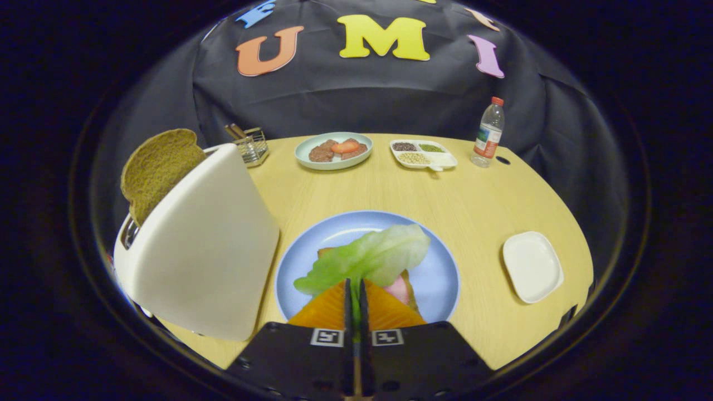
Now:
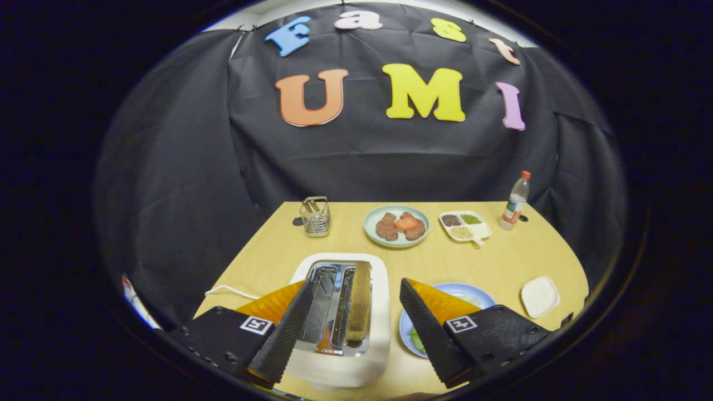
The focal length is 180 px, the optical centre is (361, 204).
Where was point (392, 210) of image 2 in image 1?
[336, 137]
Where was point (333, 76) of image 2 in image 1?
[289, 32]
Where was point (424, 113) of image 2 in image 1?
[382, 52]
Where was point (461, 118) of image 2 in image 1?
[425, 57]
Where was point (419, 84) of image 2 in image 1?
[376, 29]
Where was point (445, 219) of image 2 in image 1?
[397, 146]
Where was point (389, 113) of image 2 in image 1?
[342, 54]
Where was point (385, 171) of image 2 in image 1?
[337, 107]
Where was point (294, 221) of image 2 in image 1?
hidden
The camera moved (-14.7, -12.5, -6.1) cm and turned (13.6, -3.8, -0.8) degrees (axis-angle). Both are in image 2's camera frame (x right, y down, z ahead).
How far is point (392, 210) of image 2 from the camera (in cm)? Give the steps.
Same point in image 1: (336, 137)
Lens distortion: too large to triangulate
Depth: about 61.7 cm
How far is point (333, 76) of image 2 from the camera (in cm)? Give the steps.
Same point in image 1: (289, 32)
Lens distortion: too large to triangulate
Depth: about 55.7 cm
